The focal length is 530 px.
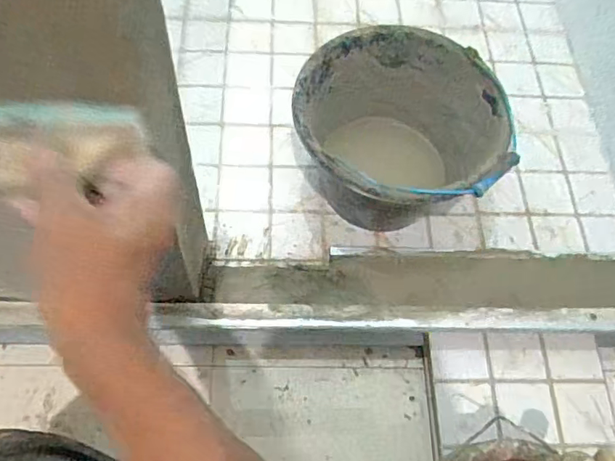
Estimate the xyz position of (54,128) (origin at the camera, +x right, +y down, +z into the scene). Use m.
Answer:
(-0.158, -0.064, 0.330)

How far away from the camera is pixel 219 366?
2.388 ft

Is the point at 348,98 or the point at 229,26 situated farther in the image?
the point at 229,26

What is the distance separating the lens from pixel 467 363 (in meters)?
0.737

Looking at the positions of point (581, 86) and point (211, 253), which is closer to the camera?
point (211, 253)

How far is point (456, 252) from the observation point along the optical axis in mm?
771

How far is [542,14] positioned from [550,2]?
3.6 cm

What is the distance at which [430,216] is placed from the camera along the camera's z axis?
83.2 cm

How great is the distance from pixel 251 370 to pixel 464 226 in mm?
397

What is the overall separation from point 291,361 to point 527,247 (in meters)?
0.401

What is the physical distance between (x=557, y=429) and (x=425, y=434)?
0.174 meters

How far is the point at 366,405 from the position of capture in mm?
730

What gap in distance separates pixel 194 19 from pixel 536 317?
30.97 inches

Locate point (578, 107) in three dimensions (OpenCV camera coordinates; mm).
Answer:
(488, -222, 945)

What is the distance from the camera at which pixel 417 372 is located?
74.1 cm

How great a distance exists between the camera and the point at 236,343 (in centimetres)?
73.8

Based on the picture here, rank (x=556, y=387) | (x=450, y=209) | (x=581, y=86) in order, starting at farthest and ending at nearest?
(x=581, y=86)
(x=450, y=209)
(x=556, y=387)

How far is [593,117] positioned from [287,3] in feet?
1.991

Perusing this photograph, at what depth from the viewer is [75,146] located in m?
0.334

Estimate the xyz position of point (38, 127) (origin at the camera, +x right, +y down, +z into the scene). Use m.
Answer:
(-0.166, -0.064, 0.327)

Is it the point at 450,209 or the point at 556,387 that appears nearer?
the point at 556,387

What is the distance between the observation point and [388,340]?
752 mm

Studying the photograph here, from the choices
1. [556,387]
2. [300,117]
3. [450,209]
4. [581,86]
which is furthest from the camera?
[581,86]
